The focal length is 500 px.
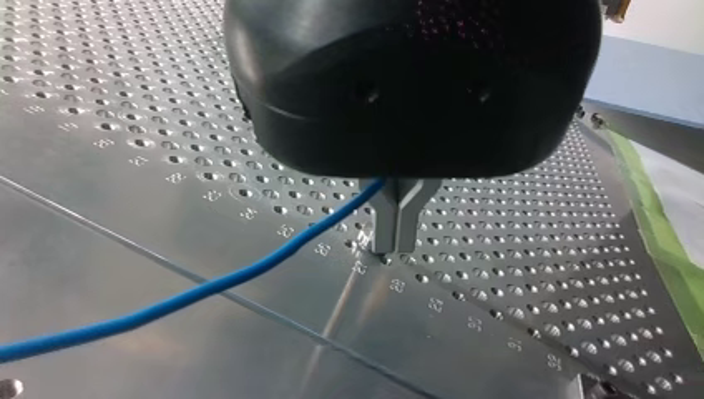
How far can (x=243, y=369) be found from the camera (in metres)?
0.169

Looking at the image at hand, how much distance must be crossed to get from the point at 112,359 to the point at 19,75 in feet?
0.659

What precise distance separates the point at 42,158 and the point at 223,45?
0.246 meters

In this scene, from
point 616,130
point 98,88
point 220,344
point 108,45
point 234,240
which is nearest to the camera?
point 220,344

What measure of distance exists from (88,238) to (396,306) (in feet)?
0.420

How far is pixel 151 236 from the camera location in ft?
0.678

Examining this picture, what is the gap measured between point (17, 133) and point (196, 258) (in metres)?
0.108

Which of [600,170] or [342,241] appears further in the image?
[600,170]

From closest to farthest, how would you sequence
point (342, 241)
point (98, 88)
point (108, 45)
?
point (342, 241)
point (98, 88)
point (108, 45)

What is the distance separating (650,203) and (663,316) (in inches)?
9.09

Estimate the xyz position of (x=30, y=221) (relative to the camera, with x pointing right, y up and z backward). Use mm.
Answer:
(-122, -2, -189)

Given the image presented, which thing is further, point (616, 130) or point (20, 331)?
point (616, 130)

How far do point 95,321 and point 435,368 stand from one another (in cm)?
12.5

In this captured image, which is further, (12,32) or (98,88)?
(12,32)

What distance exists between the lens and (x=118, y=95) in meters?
0.296

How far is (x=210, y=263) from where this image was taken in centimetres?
20.6

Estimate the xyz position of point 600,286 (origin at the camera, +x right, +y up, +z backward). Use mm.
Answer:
(150, -44, -313)

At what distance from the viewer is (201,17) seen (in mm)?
480

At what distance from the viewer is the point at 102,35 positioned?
14.18 inches

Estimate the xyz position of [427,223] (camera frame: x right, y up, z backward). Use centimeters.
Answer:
(4.2, -0.5, -30.0)

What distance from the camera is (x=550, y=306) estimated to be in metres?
0.275

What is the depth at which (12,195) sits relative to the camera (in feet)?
0.648

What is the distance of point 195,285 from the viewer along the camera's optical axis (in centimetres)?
19.3
